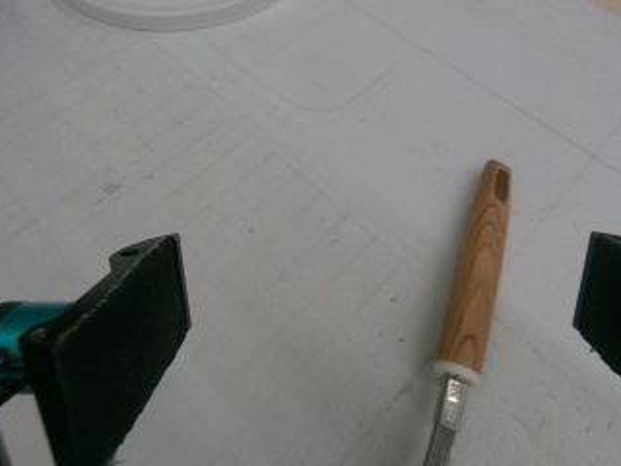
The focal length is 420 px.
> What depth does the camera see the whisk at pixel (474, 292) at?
183 mm
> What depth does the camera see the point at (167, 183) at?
240 mm
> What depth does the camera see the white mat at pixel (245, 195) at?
235 mm
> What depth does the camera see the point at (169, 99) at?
268 mm
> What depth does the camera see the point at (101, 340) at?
65 mm
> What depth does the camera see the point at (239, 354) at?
196 mm
